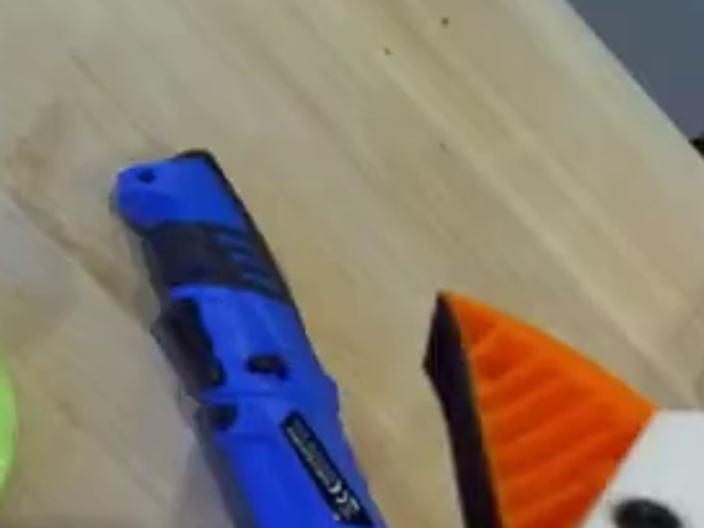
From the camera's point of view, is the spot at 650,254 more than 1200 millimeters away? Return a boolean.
False
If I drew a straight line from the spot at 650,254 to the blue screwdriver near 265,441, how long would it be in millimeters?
292
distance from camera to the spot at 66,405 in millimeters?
344
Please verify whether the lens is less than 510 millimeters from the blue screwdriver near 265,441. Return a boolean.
True
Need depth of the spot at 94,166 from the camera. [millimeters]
372
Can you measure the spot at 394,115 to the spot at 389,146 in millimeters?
17
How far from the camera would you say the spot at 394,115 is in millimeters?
467
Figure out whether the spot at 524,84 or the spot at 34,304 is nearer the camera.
spot at 34,304
